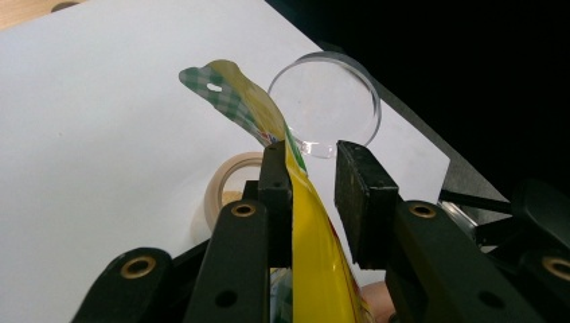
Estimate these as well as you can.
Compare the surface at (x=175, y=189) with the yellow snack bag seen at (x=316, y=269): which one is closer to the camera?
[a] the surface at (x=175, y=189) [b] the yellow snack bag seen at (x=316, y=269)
[b]
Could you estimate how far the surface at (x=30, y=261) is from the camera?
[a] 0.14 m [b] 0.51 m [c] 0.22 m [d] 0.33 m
[c]
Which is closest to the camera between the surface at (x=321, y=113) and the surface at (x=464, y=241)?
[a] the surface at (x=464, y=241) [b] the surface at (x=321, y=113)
[a]
